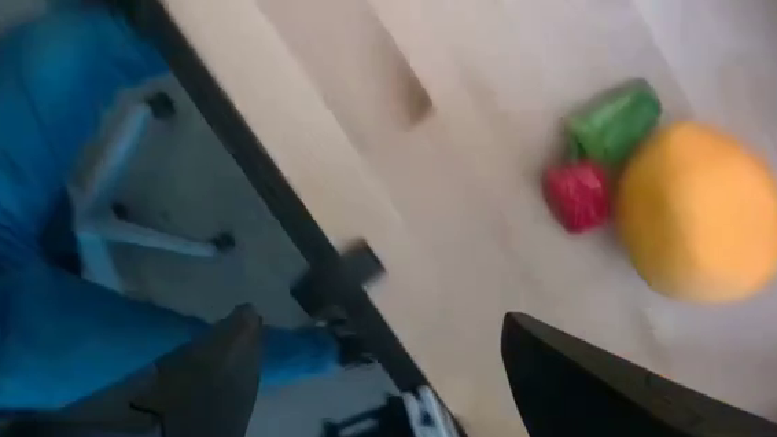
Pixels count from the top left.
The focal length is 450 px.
If the camera pans right, does the yellow lemon at column 699, row 220 leave the frame later or earlier than whatever is at the centre right now?
Later.
Scanning the photo from top to bottom, which of the green pepper at column 611, row 125 or the yellow lemon at column 699, row 220 would you reach first?
The green pepper.
To reach the yellow lemon at column 699, row 220 from the image centre, should the gripper move towards or away from the image's right edge?
Towards.
If you covered the half of the photo that does show the green pepper at column 611, row 125, which half would stay visible, left or right?
Left.
